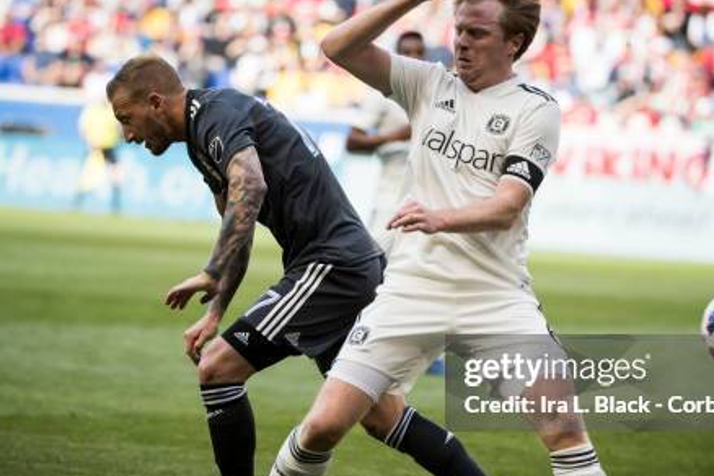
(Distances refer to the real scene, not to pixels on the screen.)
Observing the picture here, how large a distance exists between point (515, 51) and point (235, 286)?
141 cm

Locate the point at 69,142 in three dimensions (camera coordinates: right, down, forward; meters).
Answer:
(-5.18, -1.72, 57.05)

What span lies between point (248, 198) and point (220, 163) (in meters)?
0.40

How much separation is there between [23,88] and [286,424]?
137ft

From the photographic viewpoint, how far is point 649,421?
2168 cm

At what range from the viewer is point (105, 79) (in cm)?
6360

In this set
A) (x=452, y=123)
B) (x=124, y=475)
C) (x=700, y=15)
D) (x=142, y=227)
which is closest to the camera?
(x=452, y=123)

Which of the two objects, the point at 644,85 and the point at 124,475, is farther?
the point at 644,85

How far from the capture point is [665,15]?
62.4 m

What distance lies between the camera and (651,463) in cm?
1827

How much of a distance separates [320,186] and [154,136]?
31.4 inches

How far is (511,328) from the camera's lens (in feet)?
36.4

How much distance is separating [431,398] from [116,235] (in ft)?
84.2

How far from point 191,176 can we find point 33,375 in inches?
1368

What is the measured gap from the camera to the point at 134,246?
4356cm

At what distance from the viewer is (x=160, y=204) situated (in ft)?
186

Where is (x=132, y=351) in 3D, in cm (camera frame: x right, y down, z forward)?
(-177, 89, 2494)

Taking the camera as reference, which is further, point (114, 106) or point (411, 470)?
point (411, 470)

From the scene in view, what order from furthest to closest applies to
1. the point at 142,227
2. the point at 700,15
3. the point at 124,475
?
1. the point at 700,15
2. the point at 142,227
3. the point at 124,475

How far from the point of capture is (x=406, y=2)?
36.9 ft

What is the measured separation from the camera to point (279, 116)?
42.6 feet

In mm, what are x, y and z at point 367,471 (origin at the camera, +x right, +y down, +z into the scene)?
(56, 1235, 16706)

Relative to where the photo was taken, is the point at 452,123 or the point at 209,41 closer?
the point at 452,123
